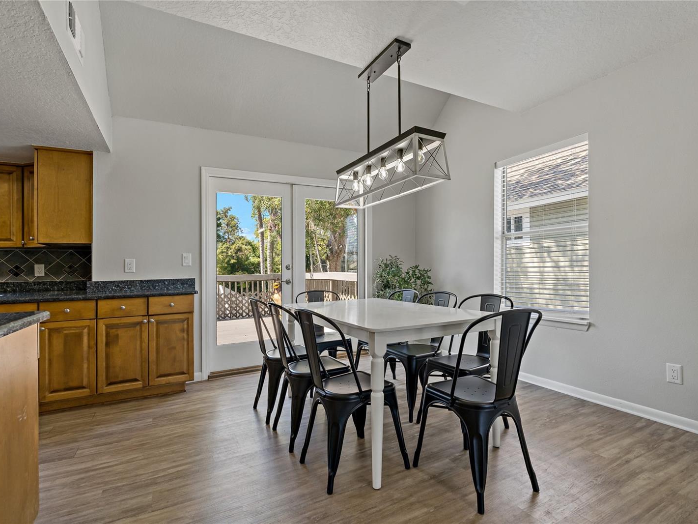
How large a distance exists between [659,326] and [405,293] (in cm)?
197

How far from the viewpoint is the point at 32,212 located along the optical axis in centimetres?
342

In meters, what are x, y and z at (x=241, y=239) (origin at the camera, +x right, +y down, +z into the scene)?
(-1.14, -0.24, 4.09)

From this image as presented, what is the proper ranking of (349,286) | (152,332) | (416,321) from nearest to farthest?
1. (416,321)
2. (152,332)
3. (349,286)

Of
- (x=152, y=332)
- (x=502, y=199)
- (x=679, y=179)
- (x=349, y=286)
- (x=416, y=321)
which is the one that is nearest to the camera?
(x=416, y=321)

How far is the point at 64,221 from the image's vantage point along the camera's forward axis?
3.34 meters

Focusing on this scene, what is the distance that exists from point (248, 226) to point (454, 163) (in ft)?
8.05

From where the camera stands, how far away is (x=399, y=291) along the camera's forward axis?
381 cm

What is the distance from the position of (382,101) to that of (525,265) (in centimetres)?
232

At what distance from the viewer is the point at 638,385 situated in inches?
109

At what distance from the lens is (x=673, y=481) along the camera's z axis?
1916 millimetres

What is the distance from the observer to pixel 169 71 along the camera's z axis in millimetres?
3359

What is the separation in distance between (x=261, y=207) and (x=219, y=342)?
4.92 ft

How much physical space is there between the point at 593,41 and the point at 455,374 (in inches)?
95.2

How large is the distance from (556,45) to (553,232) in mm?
1539

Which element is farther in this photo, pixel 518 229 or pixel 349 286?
pixel 349 286

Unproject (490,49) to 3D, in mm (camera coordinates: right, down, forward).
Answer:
(968, -1448, 2600)

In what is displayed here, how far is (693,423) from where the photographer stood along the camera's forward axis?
97.7 inches

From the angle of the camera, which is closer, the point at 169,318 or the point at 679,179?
the point at 679,179

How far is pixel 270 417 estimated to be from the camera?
9.05 ft

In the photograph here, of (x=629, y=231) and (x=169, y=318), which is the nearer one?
(x=629, y=231)

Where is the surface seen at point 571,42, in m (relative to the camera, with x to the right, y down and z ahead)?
(1.50, -1.47, 2.54)

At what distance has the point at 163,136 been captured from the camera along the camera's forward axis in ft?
12.2
